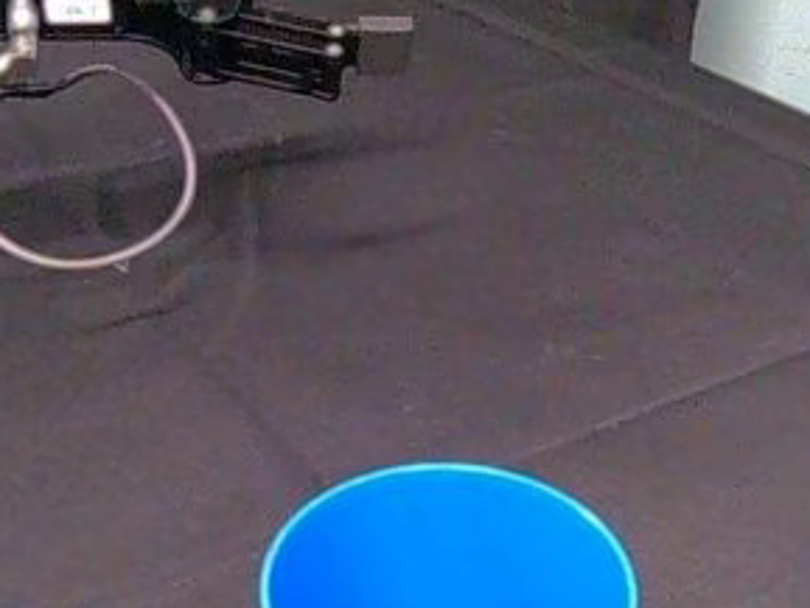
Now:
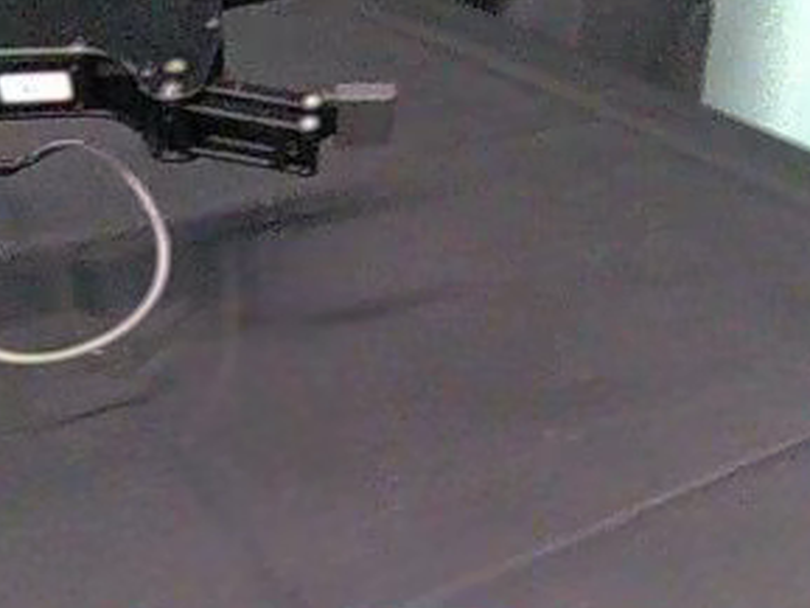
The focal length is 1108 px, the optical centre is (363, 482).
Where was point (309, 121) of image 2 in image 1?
[334, 48]
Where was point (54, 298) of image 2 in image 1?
[82, 219]
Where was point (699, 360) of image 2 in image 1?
[685, 289]
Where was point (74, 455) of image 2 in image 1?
[104, 359]
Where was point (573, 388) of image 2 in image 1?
[568, 310]
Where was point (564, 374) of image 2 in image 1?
[560, 298]
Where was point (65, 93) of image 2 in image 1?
[105, 17]
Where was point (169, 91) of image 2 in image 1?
[205, 15]
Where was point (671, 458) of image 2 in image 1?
[658, 372]
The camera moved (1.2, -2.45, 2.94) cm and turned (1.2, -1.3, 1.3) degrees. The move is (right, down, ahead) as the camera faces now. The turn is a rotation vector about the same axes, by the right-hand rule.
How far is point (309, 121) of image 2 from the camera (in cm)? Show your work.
Same point in image 1: (334, 48)
Lens distortion: small
With the camera's turn undone = (334, 48) rotated by (-1.2, 1.3, -1.3) degrees = (350, 75)
Disparity in y = 75 − 121 = -46 px
Pixels from centre = 75 − 482 = -407 px
Depth = (focal length × move down − pixels from centre × move ahead) ÷ disparity = (1108 × (-2.45) − (-407) × 2.94) ÷ (-46) = (-2714.6 − (-1196.58)) ÷ (-46) = -1518.02 ÷ (-46) = 33.0 cm
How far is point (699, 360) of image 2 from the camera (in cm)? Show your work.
Same point in image 1: (685, 289)
Lens distortion: small
With the camera's turn undone = (685, 289) rotated by (-1.2, 1.3, -1.3) degrees = (707, 304)
Disparity in y = 304 − 360 = -56 px
Pixels from centre = 304 − 482 = -178 px
Depth = (focal length × move down − pixels from centre × move ahead) ÷ disparity = (1108 × (-2.45) − (-178) × 2.94) ÷ (-56) = (-2714.6 − (-523.32)) ÷ (-56) = -2191.28 ÷ (-56) = 39.1 cm
